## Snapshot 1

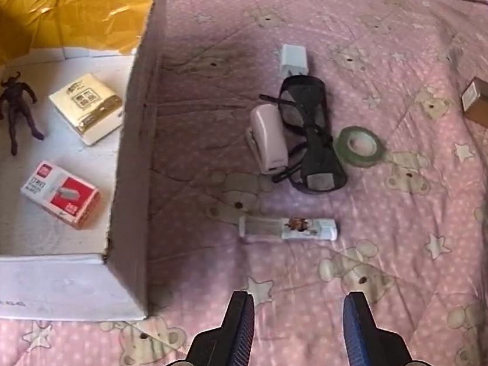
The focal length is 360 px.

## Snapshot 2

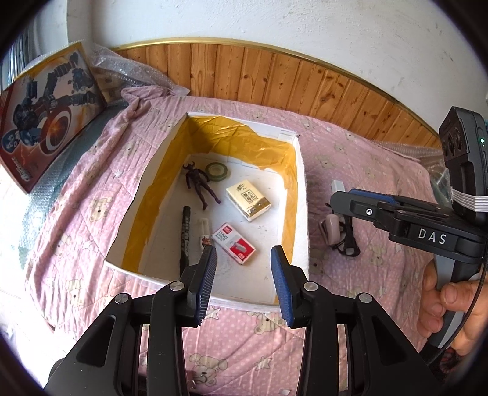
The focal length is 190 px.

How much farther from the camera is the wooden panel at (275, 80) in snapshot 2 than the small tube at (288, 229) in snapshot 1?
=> 0.244 m
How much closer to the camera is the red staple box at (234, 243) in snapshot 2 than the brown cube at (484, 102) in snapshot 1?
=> 0.105 m
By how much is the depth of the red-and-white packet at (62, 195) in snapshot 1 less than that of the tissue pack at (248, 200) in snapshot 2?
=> 0.095 m
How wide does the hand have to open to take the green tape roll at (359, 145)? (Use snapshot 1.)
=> 0.054 m
